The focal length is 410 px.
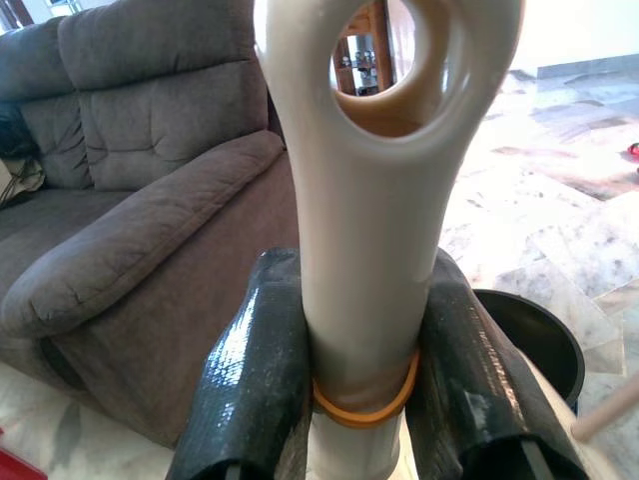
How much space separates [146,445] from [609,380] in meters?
1.08

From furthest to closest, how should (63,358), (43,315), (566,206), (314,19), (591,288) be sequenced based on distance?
(566,206) > (591,288) > (63,358) > (43,315) > (314,19)

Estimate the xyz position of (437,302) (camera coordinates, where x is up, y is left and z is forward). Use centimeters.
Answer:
(-1.1, -1.9, 7.0)

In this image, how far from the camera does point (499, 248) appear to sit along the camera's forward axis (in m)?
1.32

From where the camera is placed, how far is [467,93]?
0.246 ft

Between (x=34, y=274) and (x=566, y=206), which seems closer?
(x=34, y=274)

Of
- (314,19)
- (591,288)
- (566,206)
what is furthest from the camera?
(566,206)

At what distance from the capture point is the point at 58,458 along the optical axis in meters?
1.03

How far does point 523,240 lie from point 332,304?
4.666 feet

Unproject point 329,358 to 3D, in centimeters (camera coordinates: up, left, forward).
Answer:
(-1.9, -0.1, 6.6)

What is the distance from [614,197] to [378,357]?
168.0cm

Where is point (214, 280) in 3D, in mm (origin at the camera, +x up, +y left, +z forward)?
(-92, 240, 894)

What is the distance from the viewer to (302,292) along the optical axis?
0.07m

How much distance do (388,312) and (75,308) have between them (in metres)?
0.73

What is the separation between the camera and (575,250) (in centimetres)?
123.2

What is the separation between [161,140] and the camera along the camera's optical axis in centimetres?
112.7

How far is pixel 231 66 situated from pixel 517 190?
116.5 centimetres

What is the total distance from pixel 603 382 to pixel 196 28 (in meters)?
1.21

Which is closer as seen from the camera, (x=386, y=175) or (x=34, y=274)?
(x=386, y=175)

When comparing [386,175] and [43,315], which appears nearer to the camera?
[386,175]

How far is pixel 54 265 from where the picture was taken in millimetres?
708

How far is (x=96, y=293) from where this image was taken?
67.8cm

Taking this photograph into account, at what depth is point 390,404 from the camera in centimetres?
6.8
